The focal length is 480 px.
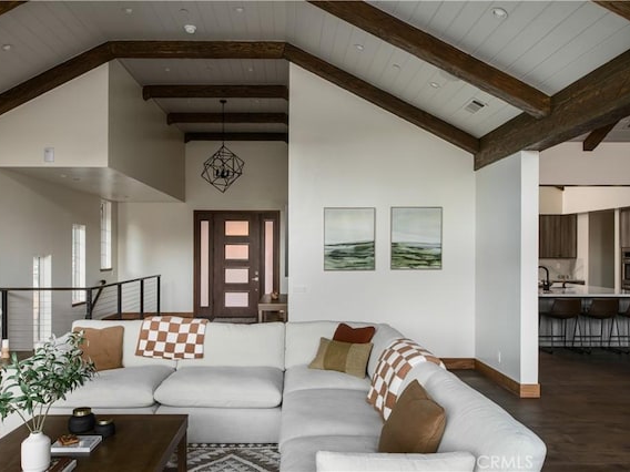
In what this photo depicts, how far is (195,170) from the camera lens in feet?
32.5

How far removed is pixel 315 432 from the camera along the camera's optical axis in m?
2.63

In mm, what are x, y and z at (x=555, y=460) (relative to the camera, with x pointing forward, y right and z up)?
(3330, 1662, -1555)

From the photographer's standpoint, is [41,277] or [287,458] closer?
[287,458]

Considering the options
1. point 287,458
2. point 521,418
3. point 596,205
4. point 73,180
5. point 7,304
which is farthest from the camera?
point 596,205

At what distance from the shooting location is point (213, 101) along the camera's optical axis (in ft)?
25.8

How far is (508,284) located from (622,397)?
1.52 meters

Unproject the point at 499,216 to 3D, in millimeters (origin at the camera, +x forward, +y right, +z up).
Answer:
(5387, 2065, 217)

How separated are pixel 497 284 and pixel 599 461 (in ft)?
7.63

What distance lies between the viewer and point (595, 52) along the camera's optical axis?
3333 millimetres

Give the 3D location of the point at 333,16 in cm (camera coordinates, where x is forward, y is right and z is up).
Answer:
(458, 17, 208)

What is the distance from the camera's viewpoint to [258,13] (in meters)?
4.90

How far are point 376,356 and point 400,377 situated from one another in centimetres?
90

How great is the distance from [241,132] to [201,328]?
622 centimetres

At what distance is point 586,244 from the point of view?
372 inches

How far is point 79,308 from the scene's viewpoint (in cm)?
790

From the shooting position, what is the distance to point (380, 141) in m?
6.11

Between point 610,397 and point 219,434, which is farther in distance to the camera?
point 610,397

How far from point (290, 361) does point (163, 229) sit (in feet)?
21.5

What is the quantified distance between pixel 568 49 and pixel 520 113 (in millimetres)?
1356

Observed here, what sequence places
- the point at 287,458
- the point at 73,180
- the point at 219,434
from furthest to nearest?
the point at 73,180 → the point at 219,434 → the point at 287,458

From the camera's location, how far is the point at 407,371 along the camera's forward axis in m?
2.77

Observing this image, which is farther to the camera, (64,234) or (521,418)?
(64,234)
